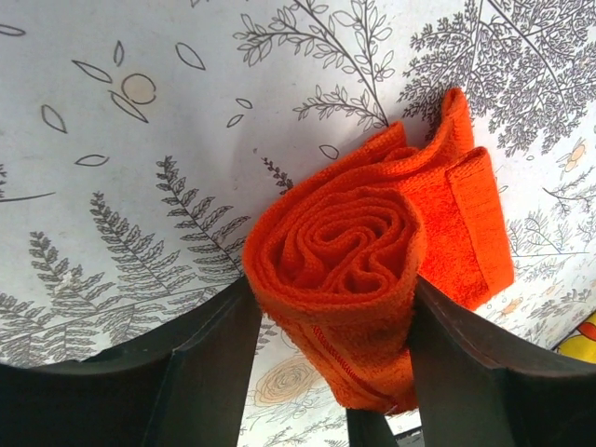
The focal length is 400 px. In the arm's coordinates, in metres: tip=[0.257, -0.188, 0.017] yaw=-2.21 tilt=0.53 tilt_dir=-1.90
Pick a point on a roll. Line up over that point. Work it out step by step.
Roll: pixel (343, 261)
Where the gripper would land: (331, 280)
Offset right in the image ~ -0.006 m, ignoring height (the point only appears right of the landing spot because of the viewpoint)
Offset up in the image ~ 0.028 m
Image right, in the arm's axes = (cos(yaw), sin(yaw)) = (cos(-2.21), sin(-2.21)) = (-0.597, -0.803)
Image up, in the arm's axes = (-sin(yaw), cos(yaw)) = (0.803, -0.597)
Move = offset right * image right + offset up * image up = -0.006 * (-0.597, -0.803) + 0.028 * (0.803, -0.597) = (0.026, -0.012) m
Target = tip + move = (0.257, -0.188) + (0.026, -0.012) = (0.283, -0.200) m
Distance to move = sqrt(0.026**2 + (-0.012)**2) = 0.029 m
Lined up to begin with (within 0.02 m)? 0.029 >= 0.02, so no
